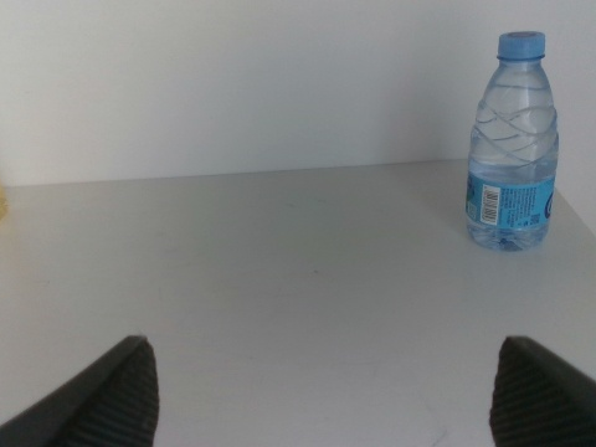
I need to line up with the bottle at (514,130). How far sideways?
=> 14.9 cm to the right.
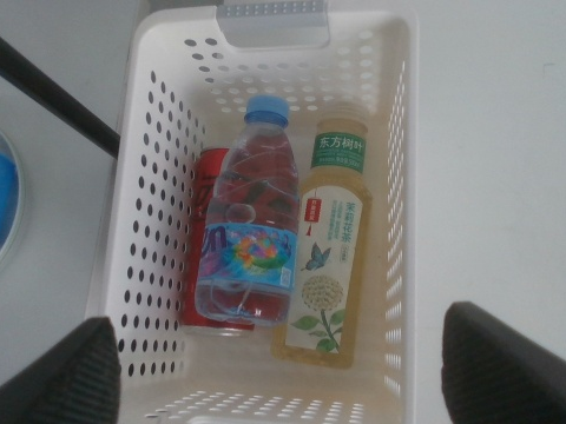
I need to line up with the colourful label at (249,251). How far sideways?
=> 1.6 cm to the left.
